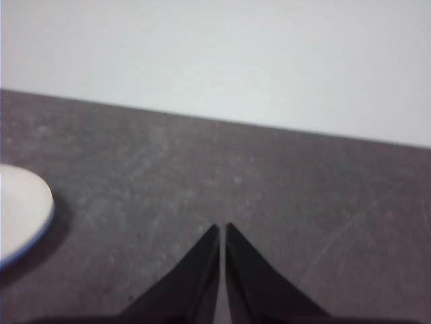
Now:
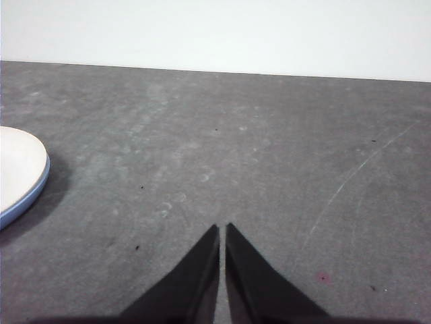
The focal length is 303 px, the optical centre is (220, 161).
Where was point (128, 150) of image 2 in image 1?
[128, 195]
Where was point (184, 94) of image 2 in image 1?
[184, 140]
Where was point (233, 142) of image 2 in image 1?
[227, 194]
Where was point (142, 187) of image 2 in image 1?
[139, 235]
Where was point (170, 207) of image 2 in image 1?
[163, 258]
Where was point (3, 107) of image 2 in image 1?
[9, 140]
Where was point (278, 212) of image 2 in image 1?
hidden
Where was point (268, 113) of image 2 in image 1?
[262, 165]
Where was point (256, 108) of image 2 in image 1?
[251, 160]
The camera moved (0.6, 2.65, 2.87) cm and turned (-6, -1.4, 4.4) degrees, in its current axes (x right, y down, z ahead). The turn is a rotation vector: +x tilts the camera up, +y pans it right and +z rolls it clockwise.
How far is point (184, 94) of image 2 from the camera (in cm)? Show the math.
In image 1: (184, 140)
Lens distortion: small
Corrected for the turn = (184, 140) rotated by (6, 1.4, -4.4) degrees = (188, 110)
Disparity in y = 110 − 94 = 16 px
Pixels from centre = 110 − 161 = -51 px
Depth = (focal length × move down − pixels from centre × move ahead) ÷ disparity = (303 × 2.65 − (-51) × 2.87) ÷ 16 = (802.95 − (-146.37)) ÷ 16 = 949.32 ÷ 16 = 59.3 cm
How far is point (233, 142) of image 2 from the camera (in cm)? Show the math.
In image 1: (227, 194)
Lens distortion: small
Corrected for the turn = (227, 194) rotated by (6, 1.4, -4.4) degrees = (236, 161)
Disparity in y = 161 − 142 = 19 px
Pixels from centre = 161 − 161 = 0 px
Depth = (focal length × move down − pixels from centre × move ahead) ÷ disparity = (303 × 2.65 − 0 × 2.87) ÷ 19 = (802.95 − 0) ÷ 19 = 802.95 ÷ 19 = 42.3 cm
